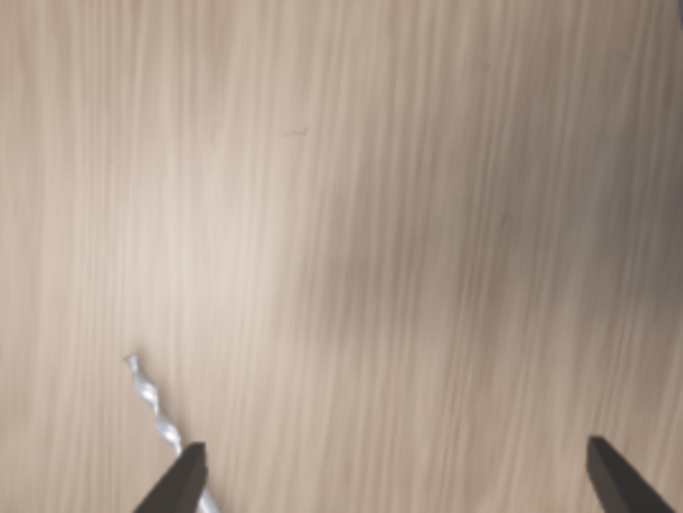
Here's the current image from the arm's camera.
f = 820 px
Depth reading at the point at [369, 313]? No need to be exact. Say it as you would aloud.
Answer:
two hundred thirteen millimetres
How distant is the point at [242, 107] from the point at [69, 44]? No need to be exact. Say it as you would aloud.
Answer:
forty-four millimetres
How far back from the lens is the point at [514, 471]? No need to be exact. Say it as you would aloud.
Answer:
two hundred twenty-one millimetres
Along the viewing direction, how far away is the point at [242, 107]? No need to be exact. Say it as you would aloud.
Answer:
two hundred two millimetres
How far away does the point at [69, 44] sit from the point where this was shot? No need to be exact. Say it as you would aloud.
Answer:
two hundred two millimetres
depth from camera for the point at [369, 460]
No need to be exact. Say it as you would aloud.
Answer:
two hundred twenty-three millimetres
